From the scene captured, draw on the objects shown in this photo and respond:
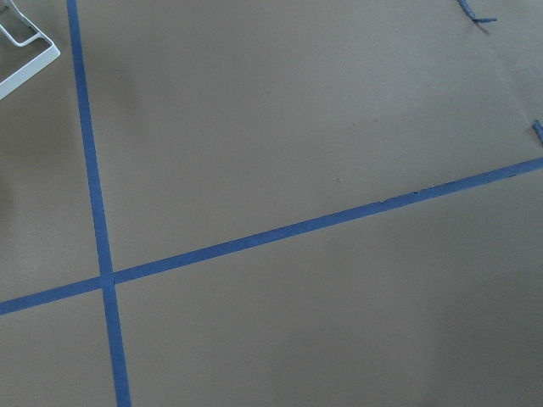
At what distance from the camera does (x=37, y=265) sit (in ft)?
1.039

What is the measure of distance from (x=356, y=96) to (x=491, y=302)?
8.37 inches

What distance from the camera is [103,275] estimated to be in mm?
314

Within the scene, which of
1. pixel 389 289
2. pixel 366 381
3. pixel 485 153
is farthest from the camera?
pixel 485 153

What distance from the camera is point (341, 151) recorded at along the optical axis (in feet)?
1.162

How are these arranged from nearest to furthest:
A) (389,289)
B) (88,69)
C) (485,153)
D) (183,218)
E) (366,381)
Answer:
(366,381) < (389,289) < (183,218) < (485,153) < (88,69)

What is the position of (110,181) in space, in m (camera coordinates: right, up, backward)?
(-0.140, 0.022, -0.343)

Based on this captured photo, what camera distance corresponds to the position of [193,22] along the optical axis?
15.97 inches

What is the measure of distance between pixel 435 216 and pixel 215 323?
20.1 centimetres

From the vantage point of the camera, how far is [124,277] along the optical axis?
314 mm

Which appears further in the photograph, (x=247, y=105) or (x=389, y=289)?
(x=247, y=105)

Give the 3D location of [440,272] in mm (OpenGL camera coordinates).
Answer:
(135, -54, -316)

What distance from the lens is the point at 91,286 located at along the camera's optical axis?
31.1 centimetres

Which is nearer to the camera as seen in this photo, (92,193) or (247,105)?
(92,193)

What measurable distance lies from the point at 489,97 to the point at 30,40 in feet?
1.468

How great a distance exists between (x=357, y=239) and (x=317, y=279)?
0.156ft

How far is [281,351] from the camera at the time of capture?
29.5 centimetres

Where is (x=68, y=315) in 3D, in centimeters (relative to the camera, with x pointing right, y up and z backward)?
(-15.7, -8.4, -30.3)

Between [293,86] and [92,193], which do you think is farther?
[293,86]

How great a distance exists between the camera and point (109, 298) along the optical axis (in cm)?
30.8

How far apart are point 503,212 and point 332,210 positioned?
146 mm

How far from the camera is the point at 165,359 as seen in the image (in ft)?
0.961

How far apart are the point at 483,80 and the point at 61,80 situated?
1.338 feet
